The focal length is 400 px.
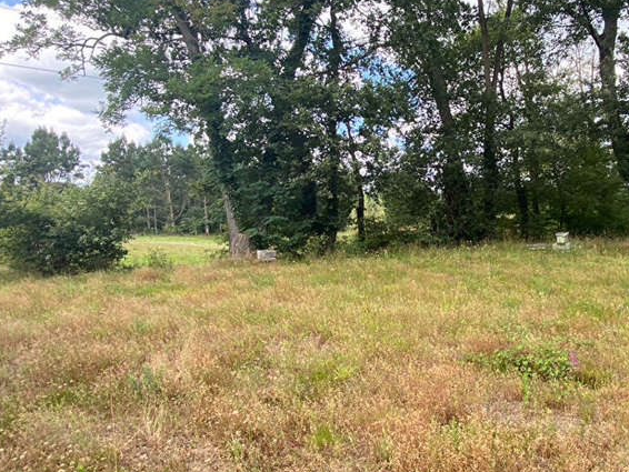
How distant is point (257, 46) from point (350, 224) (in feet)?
26.5

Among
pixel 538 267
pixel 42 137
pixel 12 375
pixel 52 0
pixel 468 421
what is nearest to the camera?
pixel 468 421

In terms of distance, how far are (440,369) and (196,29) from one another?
16831 mm

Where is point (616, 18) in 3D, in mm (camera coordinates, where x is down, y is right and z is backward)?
(-7553, 10465, -11921)

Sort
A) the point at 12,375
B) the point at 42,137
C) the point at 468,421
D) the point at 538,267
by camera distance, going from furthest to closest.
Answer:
1. the point at 42,137
2. the point at 538,267
3. the point at 12,375
4. the point at 468,421

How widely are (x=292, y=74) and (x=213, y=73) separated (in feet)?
11.8

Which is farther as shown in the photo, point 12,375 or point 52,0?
point 52,0

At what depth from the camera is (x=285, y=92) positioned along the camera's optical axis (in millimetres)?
15243

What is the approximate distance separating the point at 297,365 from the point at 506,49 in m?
17.9

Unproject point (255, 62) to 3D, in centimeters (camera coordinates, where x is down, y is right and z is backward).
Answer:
(-606, -175, -1505)

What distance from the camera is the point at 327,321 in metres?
6.48

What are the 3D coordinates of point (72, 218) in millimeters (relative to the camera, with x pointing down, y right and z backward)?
(-632, -8338, -17362)

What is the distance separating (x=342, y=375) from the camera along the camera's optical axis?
4418 mm

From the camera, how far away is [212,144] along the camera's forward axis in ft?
55.4

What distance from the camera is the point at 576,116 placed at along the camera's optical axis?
1207 centimetres

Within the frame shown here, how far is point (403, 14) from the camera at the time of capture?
16.2 metres

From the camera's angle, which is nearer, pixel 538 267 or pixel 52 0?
pixel 538 267

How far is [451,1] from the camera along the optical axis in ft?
54.1

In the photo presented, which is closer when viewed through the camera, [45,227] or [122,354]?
[122,354]

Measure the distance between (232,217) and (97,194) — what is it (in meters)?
4.88

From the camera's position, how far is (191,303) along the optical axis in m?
8.90

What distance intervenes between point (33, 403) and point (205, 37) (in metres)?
15.6

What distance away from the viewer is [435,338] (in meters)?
5.21
